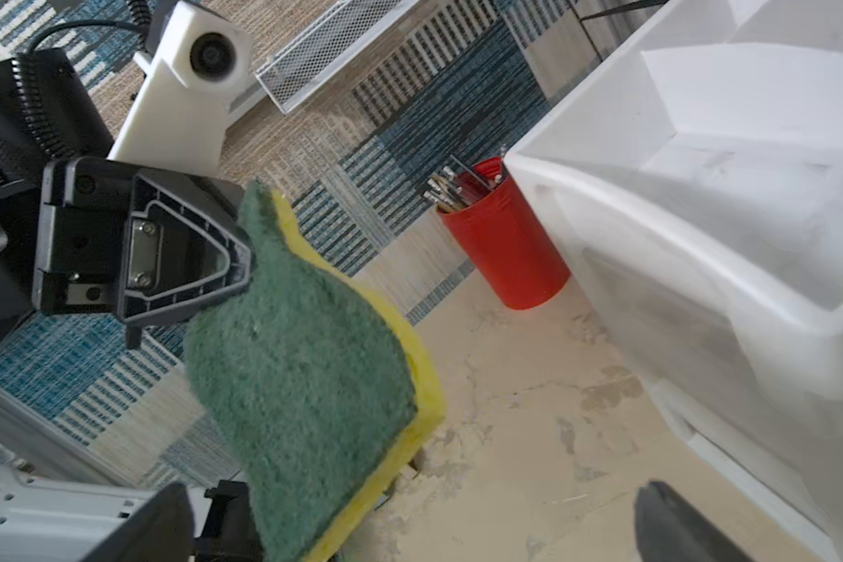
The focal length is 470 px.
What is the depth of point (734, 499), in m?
0.324
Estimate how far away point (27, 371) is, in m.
0.641
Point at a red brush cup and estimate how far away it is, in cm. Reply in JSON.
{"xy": [507, 246], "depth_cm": 55.2}
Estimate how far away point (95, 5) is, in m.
0.554
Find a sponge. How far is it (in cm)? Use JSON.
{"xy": [304, 368], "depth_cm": 15.4}
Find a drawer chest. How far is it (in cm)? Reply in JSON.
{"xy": [804, 268], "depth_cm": 18.5}
